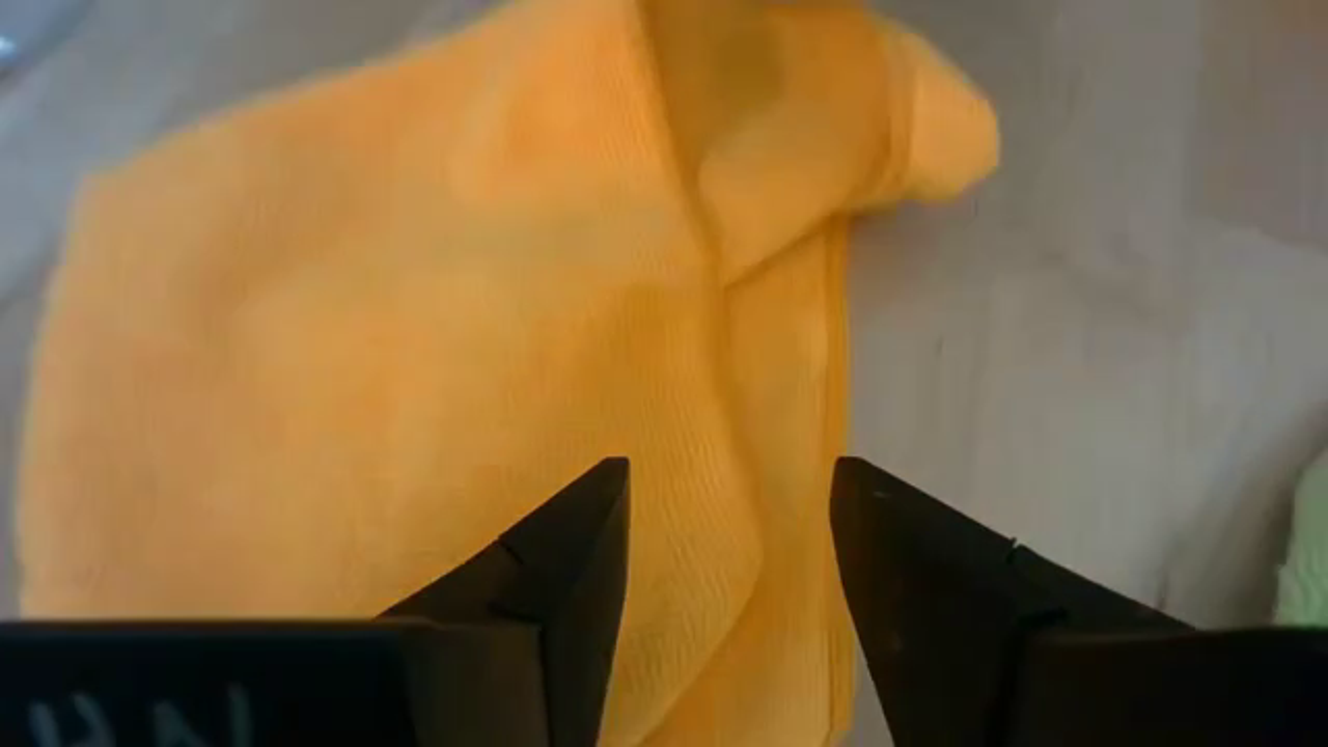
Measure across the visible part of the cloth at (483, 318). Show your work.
Real span ≈ 20.1 cm
Endpoints: (74, 225), (845, 400)
Apparent span = √((845 - 74)² + (400 - 225)²) = 791 px
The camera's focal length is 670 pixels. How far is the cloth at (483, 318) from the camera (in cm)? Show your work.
Distance = focal length × real span / apparent span = 670 × 20.1 / 791 = 17.0 cm
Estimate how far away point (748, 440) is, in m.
0.16
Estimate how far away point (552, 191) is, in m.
0.17
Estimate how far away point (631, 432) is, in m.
0.15
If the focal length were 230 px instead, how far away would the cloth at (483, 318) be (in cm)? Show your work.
Distance = focal length × real span / apparent span = 230 × 20.1 / 791 = 5.8 cm
